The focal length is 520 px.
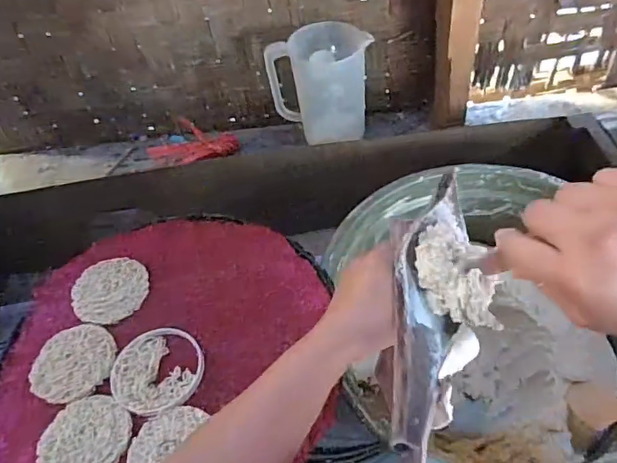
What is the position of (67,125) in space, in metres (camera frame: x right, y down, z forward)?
(-0.419, -0.185, 0.941)

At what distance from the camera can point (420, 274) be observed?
34.5cm

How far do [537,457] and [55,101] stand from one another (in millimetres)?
888

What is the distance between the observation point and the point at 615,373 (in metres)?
0.615

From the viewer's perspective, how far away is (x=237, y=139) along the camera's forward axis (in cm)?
89.3

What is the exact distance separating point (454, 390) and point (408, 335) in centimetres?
41.0

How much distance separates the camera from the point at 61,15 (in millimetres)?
760

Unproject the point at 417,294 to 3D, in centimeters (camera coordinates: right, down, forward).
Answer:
(7.3, 4.2, 34.2)

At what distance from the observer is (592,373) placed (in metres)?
0.610

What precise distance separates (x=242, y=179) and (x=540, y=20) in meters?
0.546

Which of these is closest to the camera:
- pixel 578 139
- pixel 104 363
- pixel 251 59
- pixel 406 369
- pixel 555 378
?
pixel 406 369

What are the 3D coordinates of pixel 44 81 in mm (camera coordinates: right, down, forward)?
(-418, -239, 859)

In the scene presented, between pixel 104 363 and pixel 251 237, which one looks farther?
pixel 251 237

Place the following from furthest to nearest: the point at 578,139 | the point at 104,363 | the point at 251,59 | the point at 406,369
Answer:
the point at 251,59, the point at 578,139, the point at 104,363, the point at 406,369

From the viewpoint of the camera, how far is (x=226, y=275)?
0.594 meters

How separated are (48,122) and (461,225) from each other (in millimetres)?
791

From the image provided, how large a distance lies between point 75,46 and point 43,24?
0.048 metres

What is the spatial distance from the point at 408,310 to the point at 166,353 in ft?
1.005

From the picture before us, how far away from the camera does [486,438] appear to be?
0.634 metres

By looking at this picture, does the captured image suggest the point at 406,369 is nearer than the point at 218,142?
Yes

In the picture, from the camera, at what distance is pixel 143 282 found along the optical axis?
595 mm

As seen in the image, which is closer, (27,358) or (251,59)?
(27,358)

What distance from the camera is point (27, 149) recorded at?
95.0 centimetres
